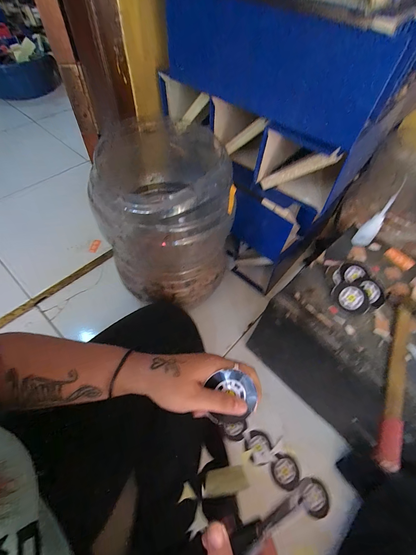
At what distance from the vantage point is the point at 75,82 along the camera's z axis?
1.614 ft

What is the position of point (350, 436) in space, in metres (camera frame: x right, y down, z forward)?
(0.253, 0.282, 0.446)

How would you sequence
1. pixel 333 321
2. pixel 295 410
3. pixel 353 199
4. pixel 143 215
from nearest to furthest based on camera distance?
pixel 143 215
pixel 333 321
pixel 295 410
pixel 353 199

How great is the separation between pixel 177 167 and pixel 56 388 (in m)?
0.443

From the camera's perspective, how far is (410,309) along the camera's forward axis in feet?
1.239

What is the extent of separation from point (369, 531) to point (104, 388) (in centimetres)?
42.7

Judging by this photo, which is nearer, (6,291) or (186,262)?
(186,262)

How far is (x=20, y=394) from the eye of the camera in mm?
263

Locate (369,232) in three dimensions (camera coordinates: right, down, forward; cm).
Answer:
(28.9, -8.1, 44.9)

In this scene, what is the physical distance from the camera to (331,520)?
393 millimetres

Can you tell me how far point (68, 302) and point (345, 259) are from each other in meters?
0.600

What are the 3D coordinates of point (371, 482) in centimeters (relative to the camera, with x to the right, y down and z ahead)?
(26.2, 32.7, 40.2)

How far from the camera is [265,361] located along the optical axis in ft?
1.728

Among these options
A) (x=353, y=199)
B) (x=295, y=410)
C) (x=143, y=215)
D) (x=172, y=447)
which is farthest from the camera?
(x=353, y=199)

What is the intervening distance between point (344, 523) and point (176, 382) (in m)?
0.394

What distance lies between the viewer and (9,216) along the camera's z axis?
1288mm

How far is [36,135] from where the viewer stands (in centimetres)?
103.2

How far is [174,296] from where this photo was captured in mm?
493

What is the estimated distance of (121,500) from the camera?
37.0cm

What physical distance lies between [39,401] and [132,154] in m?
0.428

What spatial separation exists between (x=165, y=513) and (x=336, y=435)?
31.5 centimetres

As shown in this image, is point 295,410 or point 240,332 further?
point 240,332

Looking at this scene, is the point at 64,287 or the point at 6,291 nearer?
the point at 64,287
